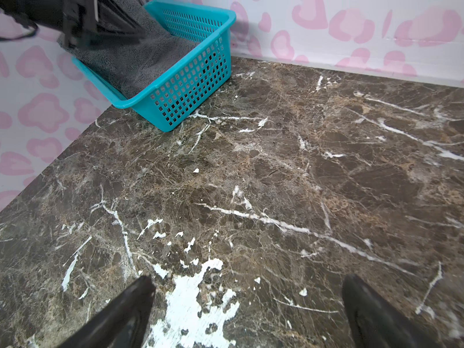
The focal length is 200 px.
Q1. If the hand keeps moving straight where it points, how far until the fingertips are level with the teal basket @ [167, 100]? Roughly is fine.
A1. 30cm

Q2. In this wrist-cam shot, is the teal basket @ [167, 100] on the left or the right side of the fingers?
A2. left

